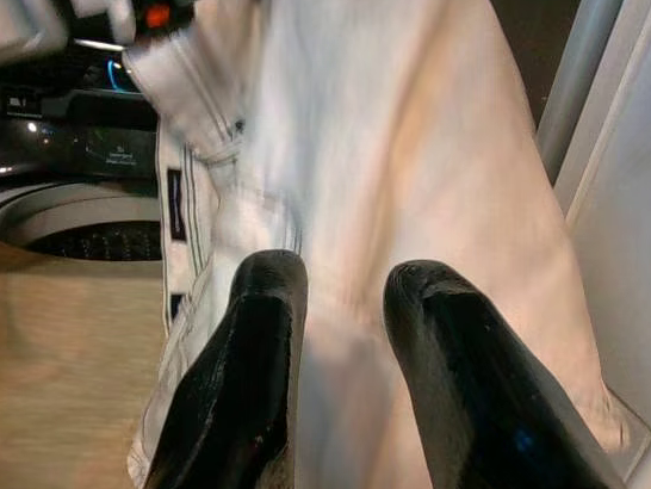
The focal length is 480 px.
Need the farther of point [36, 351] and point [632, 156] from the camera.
Point [36, 351] is farther.
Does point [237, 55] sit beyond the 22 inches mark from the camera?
no
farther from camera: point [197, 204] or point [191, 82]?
It would be point [197, 204].
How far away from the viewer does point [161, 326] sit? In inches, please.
Estimated at 14.8 inches.
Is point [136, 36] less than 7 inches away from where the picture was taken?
no
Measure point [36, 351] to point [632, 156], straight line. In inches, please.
About 17.2 inches.
